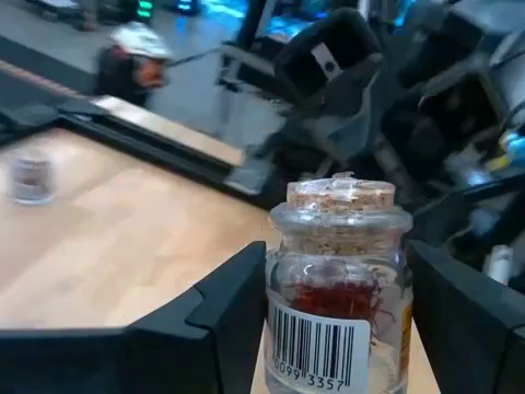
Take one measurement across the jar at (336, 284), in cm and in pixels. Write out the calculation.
True span: about 3.6 cm
Endpoints: (267, 284), (410, 284)
Apparent span = 410 - 267 = 143 px
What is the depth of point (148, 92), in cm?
253.8
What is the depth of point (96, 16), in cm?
382.1
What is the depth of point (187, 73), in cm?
350.0
